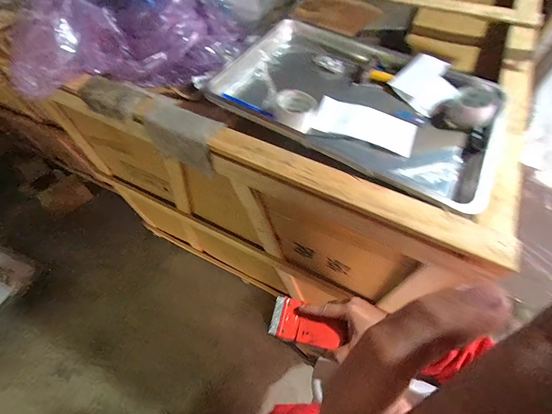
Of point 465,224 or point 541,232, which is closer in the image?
point 465,224

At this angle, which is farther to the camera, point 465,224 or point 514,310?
point 514,310

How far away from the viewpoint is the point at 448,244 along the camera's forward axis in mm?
437

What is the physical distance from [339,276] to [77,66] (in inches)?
34.47

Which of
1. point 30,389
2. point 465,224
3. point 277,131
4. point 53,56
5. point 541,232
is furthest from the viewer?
point 30,389

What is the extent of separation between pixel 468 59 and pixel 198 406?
1679mm

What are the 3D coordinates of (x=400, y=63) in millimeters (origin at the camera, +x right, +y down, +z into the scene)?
(311, -357, 687)

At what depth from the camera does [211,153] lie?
0.578m

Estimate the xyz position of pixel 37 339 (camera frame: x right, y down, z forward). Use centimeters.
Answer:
(-123.9, 69.2, 144.1)

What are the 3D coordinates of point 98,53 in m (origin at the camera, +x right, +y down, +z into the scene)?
(-0.461, -0.399, 0.723)

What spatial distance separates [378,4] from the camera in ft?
2.890

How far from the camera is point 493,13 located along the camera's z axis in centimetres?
76.5

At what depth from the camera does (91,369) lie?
1.249 metres

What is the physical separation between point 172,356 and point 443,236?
130.4 cm

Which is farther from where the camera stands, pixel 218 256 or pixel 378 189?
pixel 218 256

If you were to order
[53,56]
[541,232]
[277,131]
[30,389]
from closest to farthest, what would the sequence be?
[277,131], [53,56], [541,232], [30,389]

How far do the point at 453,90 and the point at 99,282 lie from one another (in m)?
1.906

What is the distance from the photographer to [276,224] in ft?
2.499

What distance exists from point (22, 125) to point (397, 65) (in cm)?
183.1

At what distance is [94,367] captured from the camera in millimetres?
1257

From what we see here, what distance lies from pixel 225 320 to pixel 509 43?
1.536 m

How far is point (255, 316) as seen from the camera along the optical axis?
4.435ft

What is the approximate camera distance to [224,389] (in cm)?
121.8
